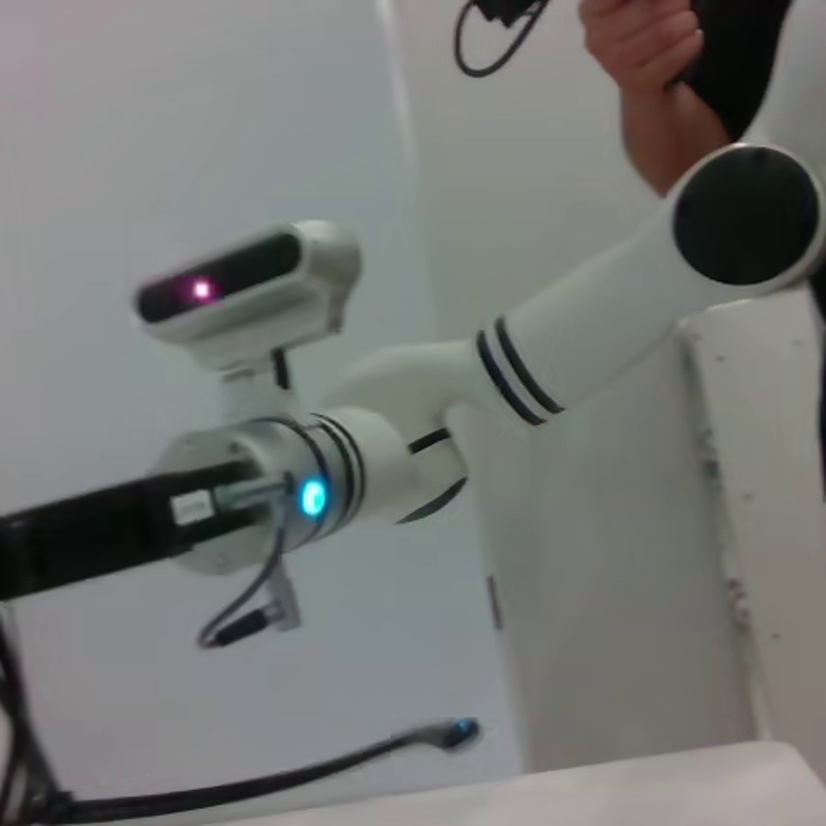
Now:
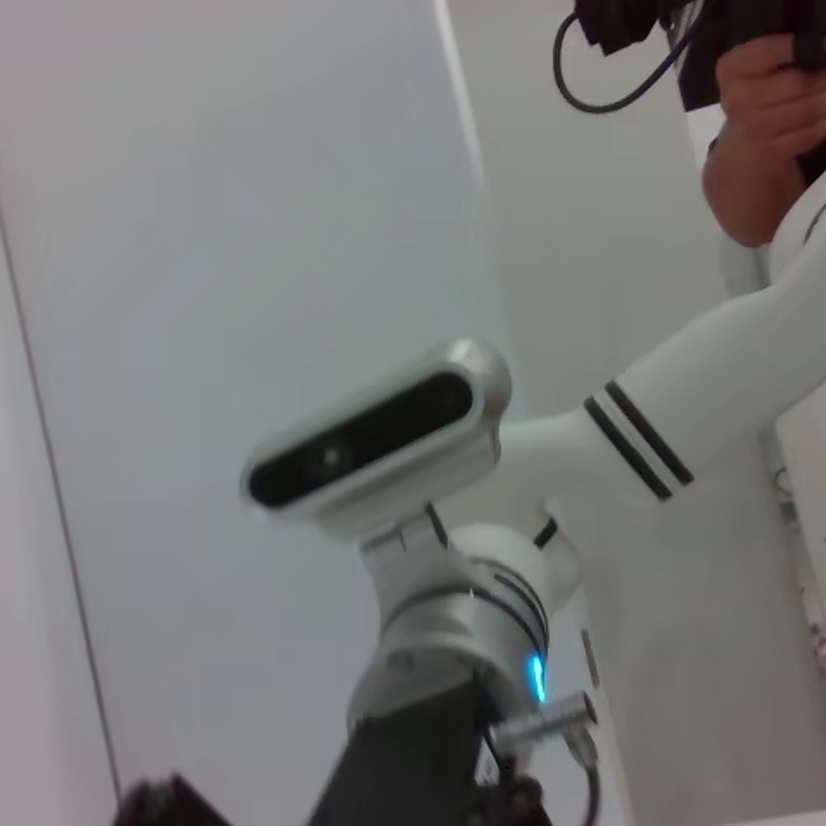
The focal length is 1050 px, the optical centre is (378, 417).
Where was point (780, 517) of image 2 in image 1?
[704, 476]
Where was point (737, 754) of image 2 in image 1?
[654, 702]
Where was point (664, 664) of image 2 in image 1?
[588, 615]
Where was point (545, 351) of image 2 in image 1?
[484, 308]
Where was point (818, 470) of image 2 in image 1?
[742, 432]
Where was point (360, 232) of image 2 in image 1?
[284, 182]
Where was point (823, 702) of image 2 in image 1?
[738, 654]
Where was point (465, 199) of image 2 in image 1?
[389, 153]
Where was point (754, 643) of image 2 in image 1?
[674, 597]
